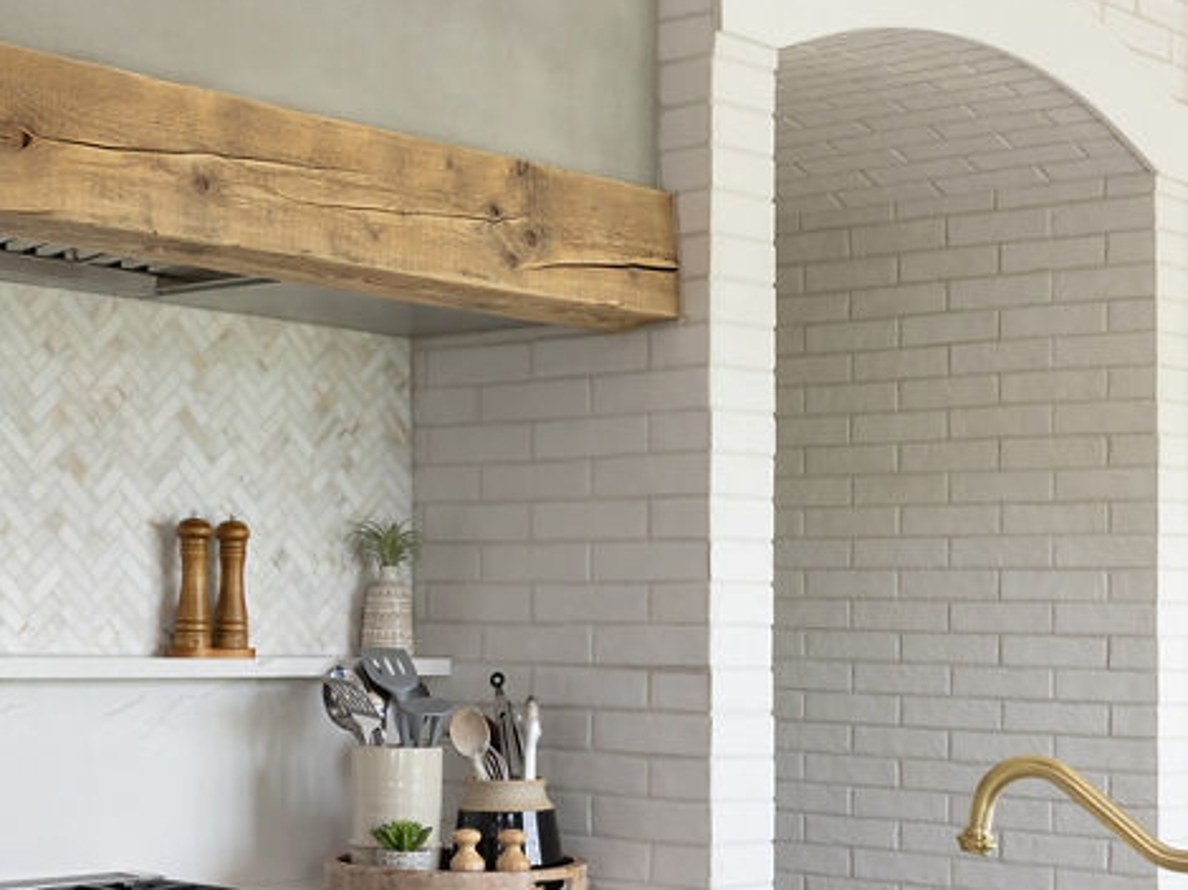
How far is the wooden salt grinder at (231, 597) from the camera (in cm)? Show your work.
Edge pixels: (233, 519), (232, 658)
Actual size ≈ 23.4 cm
Size in the image = sqrt((233 - 232)^2 + (658 - 519)^2) = 139 px
Focal length ≈ 2410 px
Depth = focal length * actual size / size in the image = 2410 * 23.4 / 139 = 405.7 cm
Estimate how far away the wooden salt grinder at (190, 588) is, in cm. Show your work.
Edge pixels: (191, 518), (187, 658)
Actual size ≈ 23.4 cm
Size in the image = sqrt((191 - 187)^2 + (658 - 518)^2) = 140 px
Depth = focal length * actual size / size in the image = 2410 * 23.4 / 140 = 402.8 cm
